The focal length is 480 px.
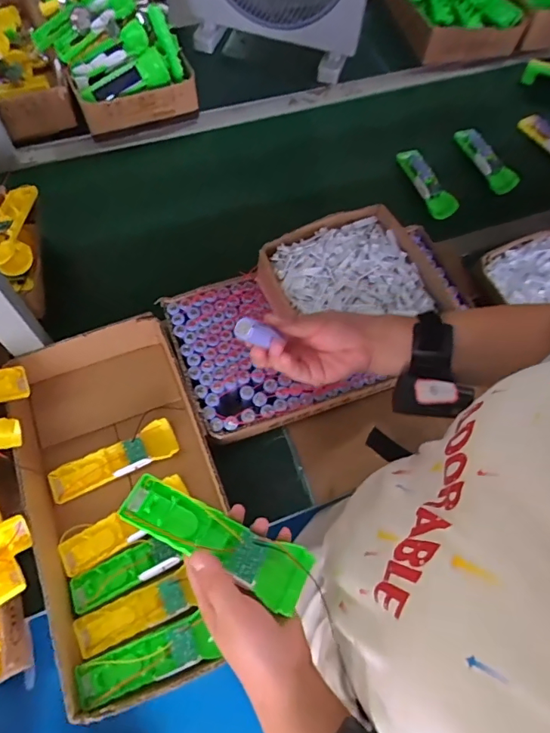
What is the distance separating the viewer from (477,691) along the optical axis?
20.9 centimetres

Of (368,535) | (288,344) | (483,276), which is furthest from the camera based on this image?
(483,276)

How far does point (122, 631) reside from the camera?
0.541 meters

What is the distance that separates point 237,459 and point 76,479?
20.5 centimetres

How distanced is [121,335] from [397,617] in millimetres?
521

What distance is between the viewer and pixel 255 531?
0.396 metres

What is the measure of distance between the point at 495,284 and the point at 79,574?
710mm

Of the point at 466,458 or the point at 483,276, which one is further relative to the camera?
the point at 483,276

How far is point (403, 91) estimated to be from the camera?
101.7 cm

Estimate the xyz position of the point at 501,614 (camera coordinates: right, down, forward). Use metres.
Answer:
(0.103, 0.113, 0.217)

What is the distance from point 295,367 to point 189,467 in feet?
0.920

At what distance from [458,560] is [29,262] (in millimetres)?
639

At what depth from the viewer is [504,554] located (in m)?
0.236

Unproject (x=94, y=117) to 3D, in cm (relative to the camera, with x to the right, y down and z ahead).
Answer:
(-32.4, -44.6, 85.6)

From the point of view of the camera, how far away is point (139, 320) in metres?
0.651

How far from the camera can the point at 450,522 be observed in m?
0.282

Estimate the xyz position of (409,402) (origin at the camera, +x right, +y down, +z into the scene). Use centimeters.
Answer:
(12.5, 3.3, 44.3)

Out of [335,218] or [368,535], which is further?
[335,218]

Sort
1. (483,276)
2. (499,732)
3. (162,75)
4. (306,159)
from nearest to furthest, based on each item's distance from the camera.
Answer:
(499,732) → (483,276) → (162,75) → (306,159)

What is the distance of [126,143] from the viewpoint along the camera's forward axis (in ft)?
2.955

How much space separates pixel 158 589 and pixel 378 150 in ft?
3.155

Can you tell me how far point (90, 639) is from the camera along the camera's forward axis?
54.3 cm

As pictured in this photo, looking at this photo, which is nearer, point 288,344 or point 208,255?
point 288,344
